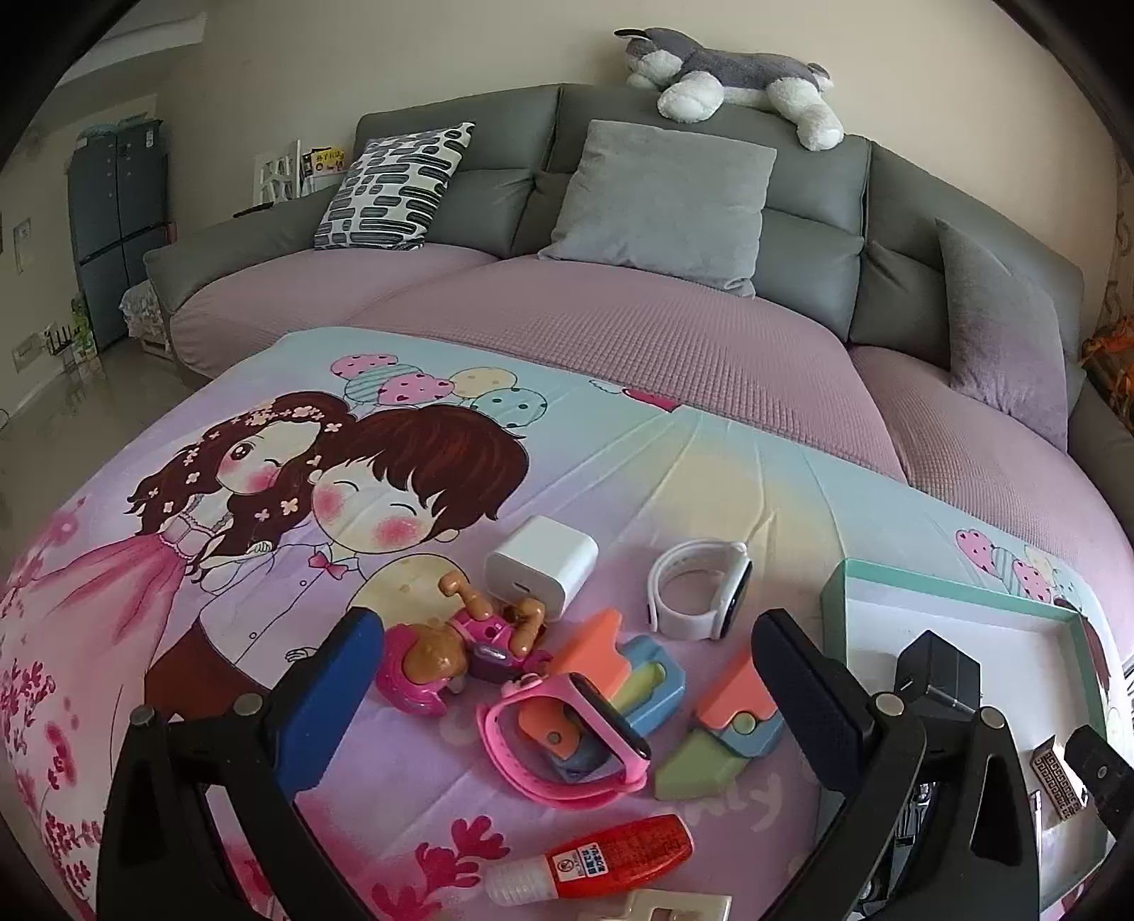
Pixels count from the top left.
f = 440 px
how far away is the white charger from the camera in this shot 0.196 m.
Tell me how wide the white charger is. 0.043 m.
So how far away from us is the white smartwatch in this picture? 0.216 m.
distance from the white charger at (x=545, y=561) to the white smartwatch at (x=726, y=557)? 0.096 m.
